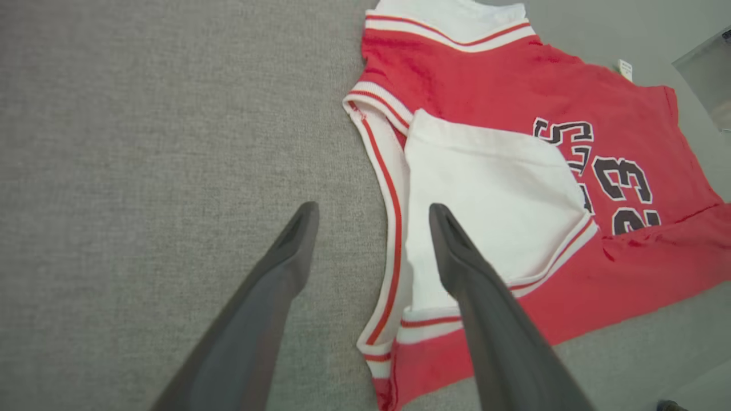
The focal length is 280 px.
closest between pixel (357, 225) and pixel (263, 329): pixel (263, 329)
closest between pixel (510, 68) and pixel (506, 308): pixel (506, 308)
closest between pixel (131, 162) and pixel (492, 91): pixel (131, 162)
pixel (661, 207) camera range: 24.7 cm
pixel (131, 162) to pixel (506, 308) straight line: 16.4 cm
